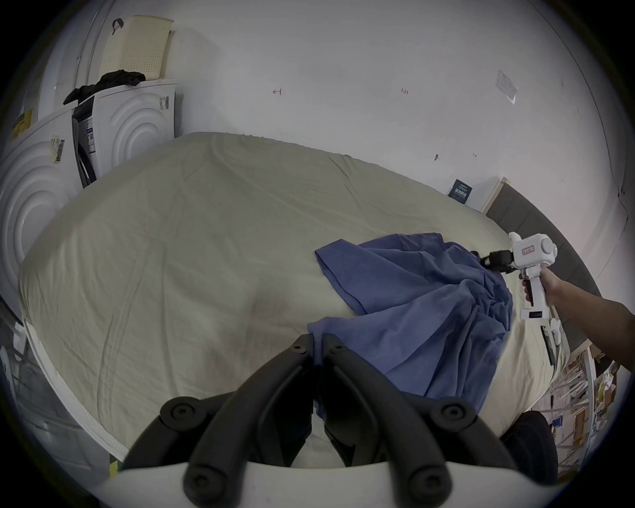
Which is nearer to the camera, would you say: the cloth near 456,273 or the spot at pixel 225,146?
cloth near 456,273

Give the depth of the shirt near 412,303 relative to the camera. Use m.
0.229

Distance from the cloth near 456,273 to the shirt near 412,303, in m?
0.145

Identify whichever of the spot at pixel 323,140 and the spot at pixel 229,234 lies farther from the camera.
spot at pixel 323,140

